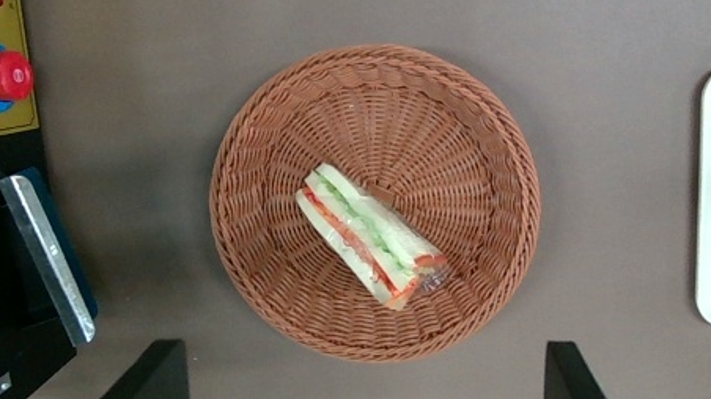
[request] Alignment check: must the sandwich move left or right in the picture to be in line with the fixed gripper?
A) left
B) right
[reply] B
[request] To bring the sandwich over to the round brown wicker basket @ column 383, row 84, does the robot need to move it down or up in the image?
A) down
B) up
[reply] B
